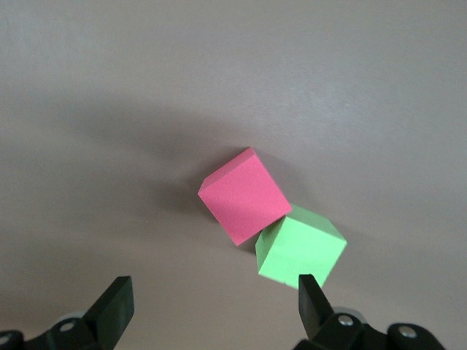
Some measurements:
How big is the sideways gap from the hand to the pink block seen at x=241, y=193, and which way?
For the pink block seen at x=241, y=193: 1.6 centimeters to the right.

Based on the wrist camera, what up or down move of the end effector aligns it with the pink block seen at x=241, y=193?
That's 3.7 centimeters up, gripper frame.

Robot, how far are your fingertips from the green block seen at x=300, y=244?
Approximately 10.0 centimeters.

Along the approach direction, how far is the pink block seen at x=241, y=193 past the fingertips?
Around 7.2 centimeters forward.

